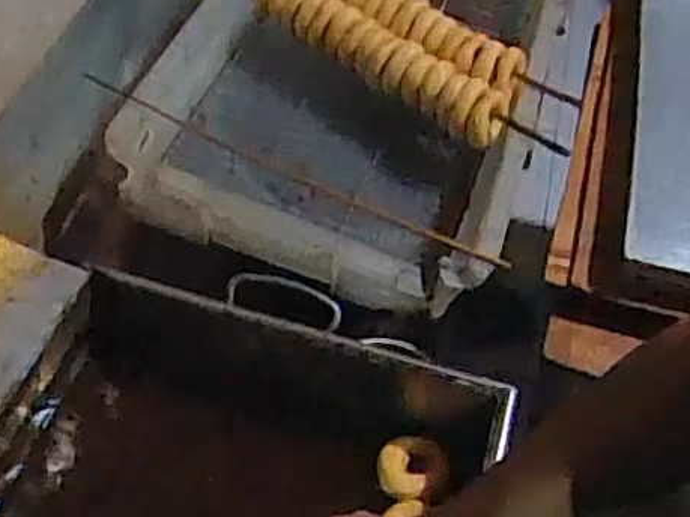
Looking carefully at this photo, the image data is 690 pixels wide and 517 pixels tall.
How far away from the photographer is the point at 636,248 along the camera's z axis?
102.2 cm

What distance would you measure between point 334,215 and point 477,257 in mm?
169

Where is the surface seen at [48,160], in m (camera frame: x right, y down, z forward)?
(-0.353, -0.117, 0.983)

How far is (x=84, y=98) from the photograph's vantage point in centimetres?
104.7

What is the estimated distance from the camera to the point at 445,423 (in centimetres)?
89.4

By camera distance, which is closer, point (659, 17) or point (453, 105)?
point (453, 105)

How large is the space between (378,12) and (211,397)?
56.4cm

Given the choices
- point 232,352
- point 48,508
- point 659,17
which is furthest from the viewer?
point 659,17

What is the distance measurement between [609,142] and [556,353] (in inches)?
13.15

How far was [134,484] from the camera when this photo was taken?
0.879 metres

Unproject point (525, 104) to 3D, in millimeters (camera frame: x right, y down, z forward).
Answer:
(225, -195, 1104)

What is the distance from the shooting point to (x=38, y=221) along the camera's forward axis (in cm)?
98.7

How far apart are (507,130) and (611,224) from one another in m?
0.170

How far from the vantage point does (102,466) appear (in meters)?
0.876

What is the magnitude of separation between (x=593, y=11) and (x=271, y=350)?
740 millimetres

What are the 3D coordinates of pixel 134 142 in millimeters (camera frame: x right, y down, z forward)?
(-259, -144, 1026)

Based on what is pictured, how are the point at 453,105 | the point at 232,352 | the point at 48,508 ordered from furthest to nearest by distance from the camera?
the point at 453,105 → the point at 232,352 → the point at 48,508

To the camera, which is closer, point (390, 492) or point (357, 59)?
point (390, 492)

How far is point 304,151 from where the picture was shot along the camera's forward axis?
116.2 cm

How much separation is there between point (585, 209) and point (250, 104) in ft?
1.490

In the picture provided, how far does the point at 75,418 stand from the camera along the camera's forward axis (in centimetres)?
88.1

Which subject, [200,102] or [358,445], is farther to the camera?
[200,102]

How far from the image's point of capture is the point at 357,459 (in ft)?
2.964
